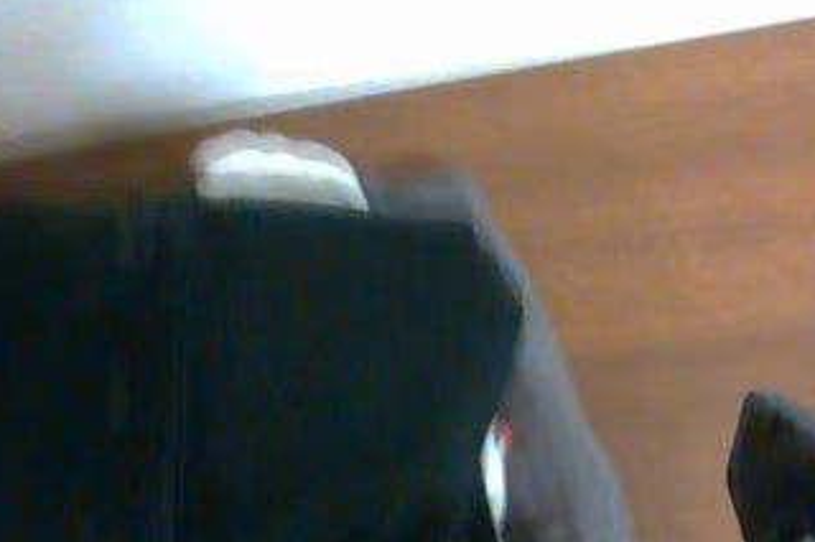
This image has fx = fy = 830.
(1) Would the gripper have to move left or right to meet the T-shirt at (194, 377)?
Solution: Easy: left.
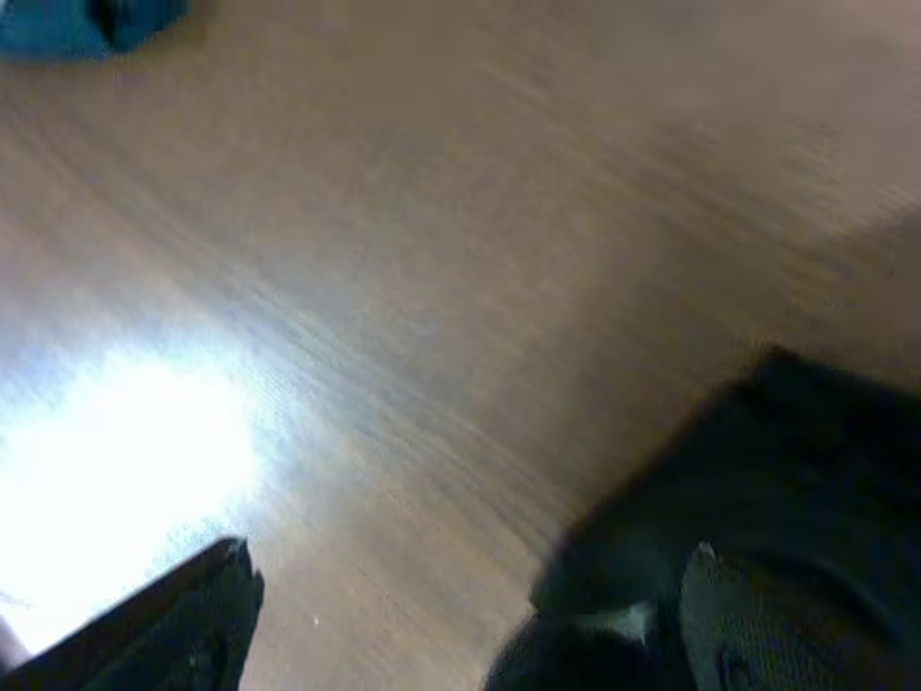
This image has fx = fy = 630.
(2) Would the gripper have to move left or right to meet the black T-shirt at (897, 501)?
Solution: Easy: right.
